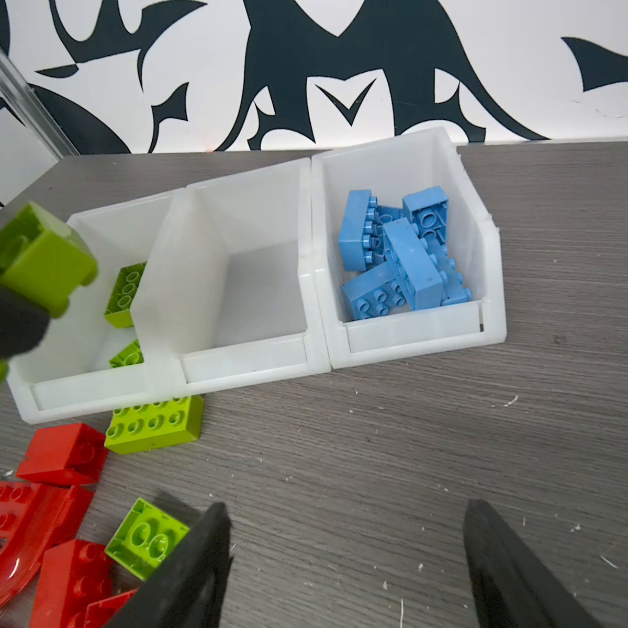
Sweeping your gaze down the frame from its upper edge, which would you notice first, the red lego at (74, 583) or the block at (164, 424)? the block
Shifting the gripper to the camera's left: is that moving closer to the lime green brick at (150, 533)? yes
